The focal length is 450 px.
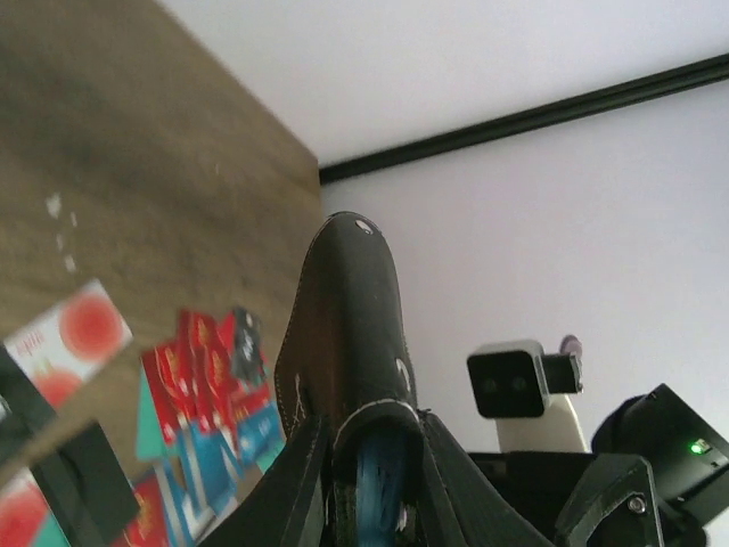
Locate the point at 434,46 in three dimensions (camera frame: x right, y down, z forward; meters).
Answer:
(0.090, -0.319, 0.612)

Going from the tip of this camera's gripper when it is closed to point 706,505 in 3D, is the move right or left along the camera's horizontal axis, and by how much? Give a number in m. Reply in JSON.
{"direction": "right", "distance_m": 0.207}

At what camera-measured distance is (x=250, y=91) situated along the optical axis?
65.4cm

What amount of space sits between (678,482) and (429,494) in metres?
0.293

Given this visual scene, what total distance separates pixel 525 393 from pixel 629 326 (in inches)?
20.70

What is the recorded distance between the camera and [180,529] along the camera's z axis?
1.259 feet

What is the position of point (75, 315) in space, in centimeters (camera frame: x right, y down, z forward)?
(-22.0, 2.8, 33.1)

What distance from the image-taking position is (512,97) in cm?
74.4

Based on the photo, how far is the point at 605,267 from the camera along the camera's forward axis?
710 mm

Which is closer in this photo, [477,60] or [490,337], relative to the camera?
[477,60]

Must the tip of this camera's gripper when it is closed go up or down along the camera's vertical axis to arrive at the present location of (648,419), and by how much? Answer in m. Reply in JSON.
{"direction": "down", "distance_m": 0.056}

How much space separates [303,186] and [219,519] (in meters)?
0.519

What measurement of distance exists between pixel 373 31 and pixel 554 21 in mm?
244

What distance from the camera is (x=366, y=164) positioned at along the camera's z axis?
874mm

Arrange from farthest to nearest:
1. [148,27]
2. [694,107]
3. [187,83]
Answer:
1. [694,107]
2. [187,83]
3. [148,27]

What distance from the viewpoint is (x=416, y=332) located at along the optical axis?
787 millimetres

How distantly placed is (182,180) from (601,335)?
2.079ft

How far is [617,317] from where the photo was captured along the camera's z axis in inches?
27.14

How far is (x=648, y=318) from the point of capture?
0.676m

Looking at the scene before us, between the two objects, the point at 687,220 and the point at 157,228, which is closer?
the point at 157,228

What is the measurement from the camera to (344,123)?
0.764m

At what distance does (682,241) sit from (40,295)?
0.808 metres

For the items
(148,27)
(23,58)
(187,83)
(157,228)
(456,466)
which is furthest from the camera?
(187,83)

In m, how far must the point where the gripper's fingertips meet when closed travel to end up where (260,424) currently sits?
0.468

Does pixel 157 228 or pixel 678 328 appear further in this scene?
pixel 678 328

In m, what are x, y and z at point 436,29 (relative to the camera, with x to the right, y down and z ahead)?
(0.089, -0.327, 0.583)

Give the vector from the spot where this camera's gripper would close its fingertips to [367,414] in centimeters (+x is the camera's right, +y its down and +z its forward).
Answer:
(-0.1, -1.0, -1.6)
